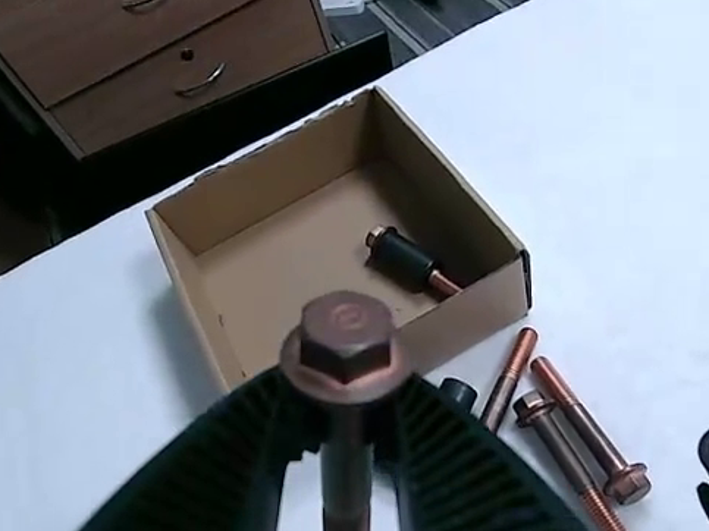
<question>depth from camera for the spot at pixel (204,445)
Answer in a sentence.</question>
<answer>Measured from the camera, the spot at pixel (204,445) is 10.4 centimetres away.</answer>
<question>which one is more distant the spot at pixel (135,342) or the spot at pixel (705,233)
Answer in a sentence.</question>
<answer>Seen from the camera, of the spot at pixel (135,342) and the spot at pixel (705,233) the further one is the spot at pixel (135,342).</answer>
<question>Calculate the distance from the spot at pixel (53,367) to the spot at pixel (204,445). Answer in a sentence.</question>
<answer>Going straight from the spot at pixel (53,367) to the spot at pixel (204,445) covers 34.9 centimetres.</answer>
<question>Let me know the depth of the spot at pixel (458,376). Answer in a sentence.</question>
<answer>The range from the camera to the spot at pixel (458,376) is 34.0 centimetres.</answer>
